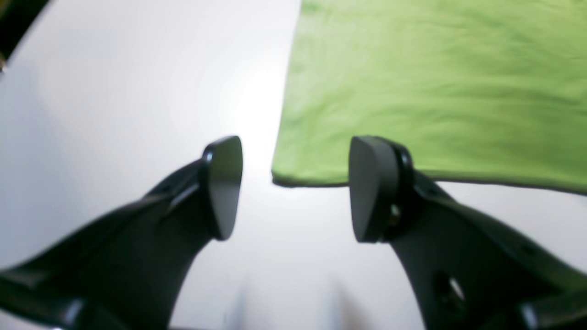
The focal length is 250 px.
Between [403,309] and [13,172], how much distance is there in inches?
13.73

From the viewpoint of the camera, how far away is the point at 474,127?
0.215 metres

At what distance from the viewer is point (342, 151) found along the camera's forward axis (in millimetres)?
211

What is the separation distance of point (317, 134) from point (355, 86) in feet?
0.213

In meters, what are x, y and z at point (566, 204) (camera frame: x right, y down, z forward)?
(0.201, 0.027, 0.183)

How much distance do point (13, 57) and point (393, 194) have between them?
1.504 feet

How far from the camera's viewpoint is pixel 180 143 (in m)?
0.227

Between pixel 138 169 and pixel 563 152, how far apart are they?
35.8 cm

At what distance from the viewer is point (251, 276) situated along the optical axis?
17.5 cm

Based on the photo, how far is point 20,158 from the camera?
23.0 cm

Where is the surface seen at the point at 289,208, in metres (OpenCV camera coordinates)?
(-0.007, 0.032, 0.195)

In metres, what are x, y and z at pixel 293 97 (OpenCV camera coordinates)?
(-0.005, -0.067, 0.239)

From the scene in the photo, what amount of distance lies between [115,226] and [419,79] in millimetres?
261

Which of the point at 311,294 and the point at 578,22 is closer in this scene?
the point at 311,294

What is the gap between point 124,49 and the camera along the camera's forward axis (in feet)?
0.939

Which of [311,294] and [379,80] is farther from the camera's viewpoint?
[379,80]

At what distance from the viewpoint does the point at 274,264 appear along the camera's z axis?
0.178m

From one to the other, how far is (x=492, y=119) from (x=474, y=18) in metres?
0.137

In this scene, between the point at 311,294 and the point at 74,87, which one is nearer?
the point at 311,294

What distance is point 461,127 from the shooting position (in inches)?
8.49

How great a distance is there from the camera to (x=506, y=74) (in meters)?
0.237
